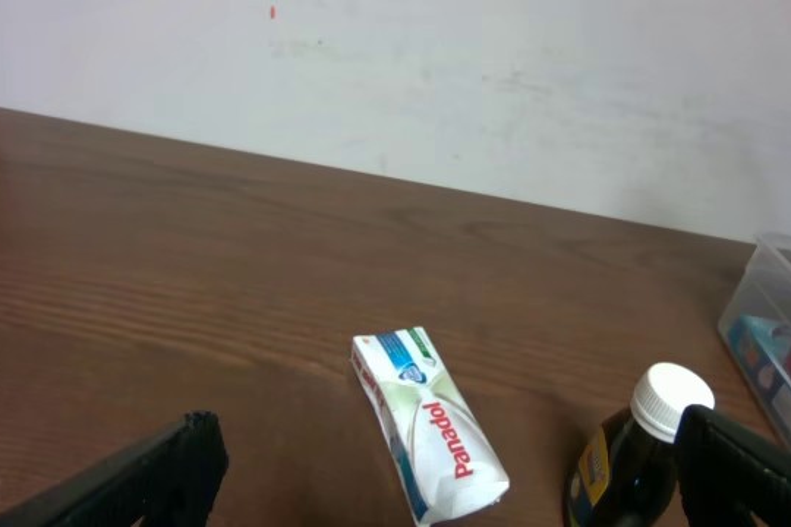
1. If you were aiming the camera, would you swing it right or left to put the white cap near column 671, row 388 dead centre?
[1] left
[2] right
2
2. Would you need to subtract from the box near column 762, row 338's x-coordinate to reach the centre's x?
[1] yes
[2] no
1
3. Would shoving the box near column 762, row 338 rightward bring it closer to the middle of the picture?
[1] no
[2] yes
1
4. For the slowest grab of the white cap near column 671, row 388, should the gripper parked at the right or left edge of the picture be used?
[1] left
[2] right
1
